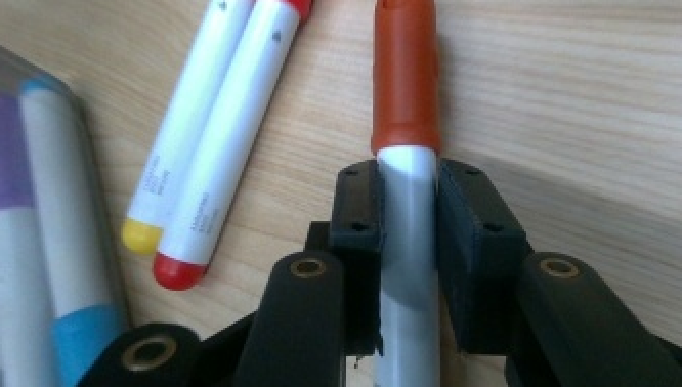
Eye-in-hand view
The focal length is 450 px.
Which is further into the scene, the orange marker at 408,68 or the yellow marker at 199,89?
Answer: The yellow marker is further away.
Can you estimate how far the spot at 515,179 is from the orange marker at 408,68? Give it in centimeters.
Answer: Around 4.1 cm, point to point.
Can you tell me which is farther away, the spot at 338,21 or the spot at 461,318?
Answer: The spot at 338,21, I'd say.
Which of the two, the spot at 306,207 or the spot at 519,256, is further from the camera?
Answer: Looks like the spot at 306,207.
